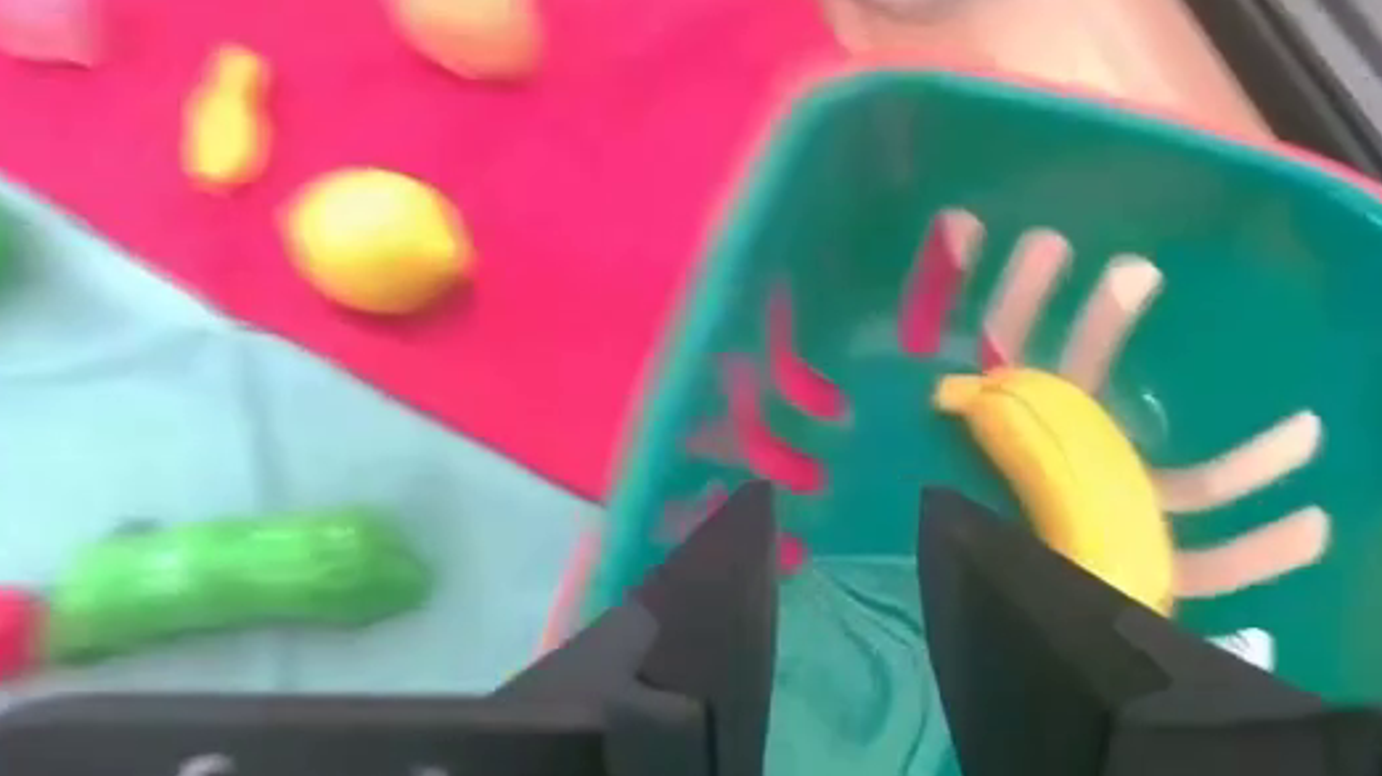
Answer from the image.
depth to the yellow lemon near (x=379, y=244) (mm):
252
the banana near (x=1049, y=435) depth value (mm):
239
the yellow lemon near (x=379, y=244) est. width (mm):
50
